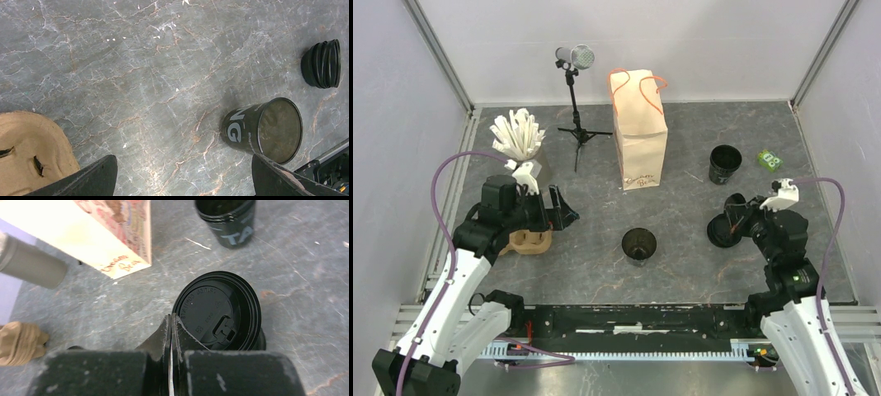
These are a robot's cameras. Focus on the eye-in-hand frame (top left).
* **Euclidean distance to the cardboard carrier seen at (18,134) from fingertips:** 14.5 centimeters
